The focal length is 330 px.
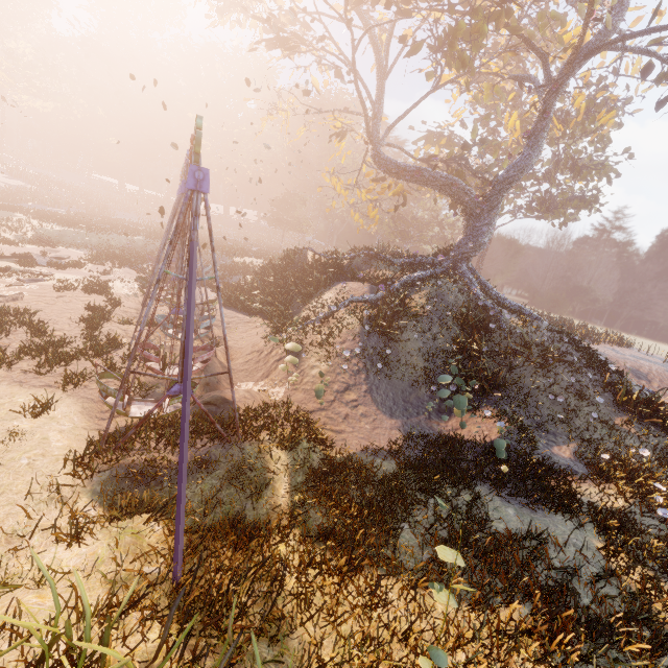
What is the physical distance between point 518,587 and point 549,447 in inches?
268

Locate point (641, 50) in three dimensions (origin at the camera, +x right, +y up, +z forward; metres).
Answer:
(14.80, 13.64, 16.08)

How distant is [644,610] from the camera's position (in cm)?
586

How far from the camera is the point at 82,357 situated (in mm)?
10602

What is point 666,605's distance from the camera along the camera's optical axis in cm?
611

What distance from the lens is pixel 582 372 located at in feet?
46.1

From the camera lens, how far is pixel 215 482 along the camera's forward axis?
25.4 feet

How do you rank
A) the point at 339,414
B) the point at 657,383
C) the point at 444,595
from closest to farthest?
the point at 444,595 → the point at 339,414 → the point at 657,383

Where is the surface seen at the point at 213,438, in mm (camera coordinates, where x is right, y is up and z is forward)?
(-3034, -2640, 8406)

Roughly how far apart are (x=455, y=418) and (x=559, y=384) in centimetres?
459

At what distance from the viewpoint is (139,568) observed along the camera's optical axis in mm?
5129

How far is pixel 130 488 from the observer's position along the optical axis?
696cm

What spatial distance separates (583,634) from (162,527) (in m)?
7.25

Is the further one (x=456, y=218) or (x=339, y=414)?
(x=456, y=218)

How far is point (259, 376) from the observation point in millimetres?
13711

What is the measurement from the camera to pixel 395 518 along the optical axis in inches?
305

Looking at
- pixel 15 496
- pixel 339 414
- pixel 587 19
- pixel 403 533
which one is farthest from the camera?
pixel 587 19

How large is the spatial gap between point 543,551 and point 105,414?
11.0m

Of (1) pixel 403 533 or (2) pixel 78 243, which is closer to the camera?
(1) pixel 403 533

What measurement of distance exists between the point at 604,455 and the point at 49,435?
1550 cm

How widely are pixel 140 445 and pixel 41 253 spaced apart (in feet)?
70.6

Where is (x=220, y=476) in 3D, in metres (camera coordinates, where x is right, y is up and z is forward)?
(-2.66, -3.34, 7.84)
